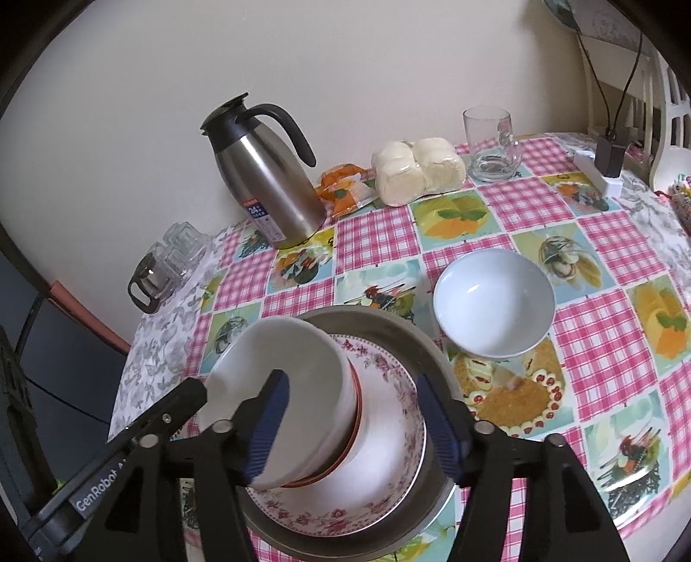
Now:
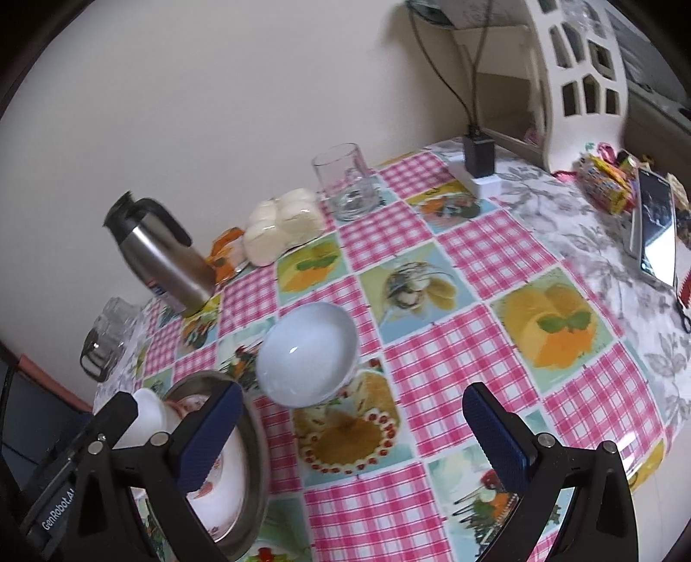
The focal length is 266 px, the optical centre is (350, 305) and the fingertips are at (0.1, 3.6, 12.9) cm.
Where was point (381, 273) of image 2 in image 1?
[534, 238]
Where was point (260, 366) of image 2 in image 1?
[436, 305]
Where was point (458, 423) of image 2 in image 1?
[608, 391]
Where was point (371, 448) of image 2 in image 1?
[539, 410]
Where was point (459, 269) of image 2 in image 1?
[600, 253]
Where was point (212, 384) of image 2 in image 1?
[360, 323]
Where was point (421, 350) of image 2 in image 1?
[579, 318]
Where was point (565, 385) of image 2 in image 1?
[671, 374]
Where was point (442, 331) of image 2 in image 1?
[594, 305]
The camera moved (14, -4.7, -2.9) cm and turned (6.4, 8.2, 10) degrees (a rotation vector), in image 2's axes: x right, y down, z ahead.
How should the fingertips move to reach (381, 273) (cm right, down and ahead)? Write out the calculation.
Same point in image 1: (534, 238)
Lens distortion: too large to triangulate
Estimated depth ≈ 34.5 cm
Right of the camera = (x − centre x) × depth ÷ focal length = (381 − 350) × 34.5 ÷ 266 = 4.0 cm
Down from the camera = (y − centre y) × depth ÷ focal length = (273 − 305) × 34.5 ÷ 266 = -4.2 cm
From the fingertips = (right, down, depth) − fingertips = (4.0, -4.2, 34.5) − (0.1, 3.6, 12.9) = (3.9, -7.8, 21.6) cm
Is that point where the fingertips would close? no
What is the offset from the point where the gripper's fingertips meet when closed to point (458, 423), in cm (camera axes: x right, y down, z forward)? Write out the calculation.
Same point in image 1: (608, 391)
Lens distortion: too large to triangulate
Estimated depth ≈ 20.8 cm
Right of the camera ≈ 9.7 cm
Down from the camera ≈ 10.7 cm
From the fingertips = (right, down, depth) − fingertips = (9.7, 10.7, 20.8) − (0.1, 3.6, 12.9) = (9.6, 7.1, 7.9) cm
Is that point where the fingertips would close? no
